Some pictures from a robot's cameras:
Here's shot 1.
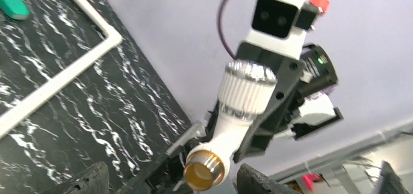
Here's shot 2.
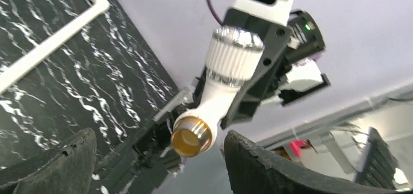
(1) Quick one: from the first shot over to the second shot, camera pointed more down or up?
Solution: Down
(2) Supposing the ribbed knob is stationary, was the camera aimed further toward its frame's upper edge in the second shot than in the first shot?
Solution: No
